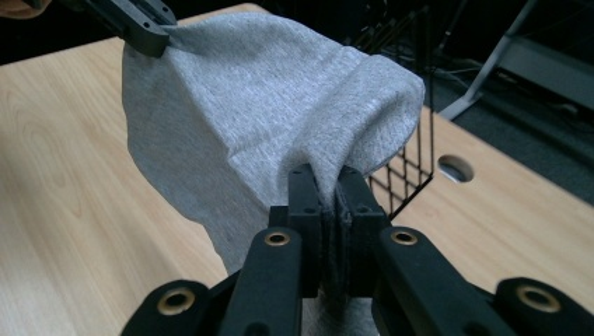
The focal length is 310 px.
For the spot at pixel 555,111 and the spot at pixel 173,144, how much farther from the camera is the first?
The gap is 145.8 centimeters.

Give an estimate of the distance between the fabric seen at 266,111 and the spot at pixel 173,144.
Straight line: 6.9 centimeters.

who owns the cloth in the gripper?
Can't tell who owns it from the photo.

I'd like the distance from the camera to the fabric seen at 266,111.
About 16.9 centimeters.

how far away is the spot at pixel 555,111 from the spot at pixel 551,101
Looks like 6.0 centimeters.

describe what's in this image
A black two-fingered gripper pinches a piece of heather grey fabric over a light wood table, with another black gripper holding it at the upper left and a black wire basket behind it.

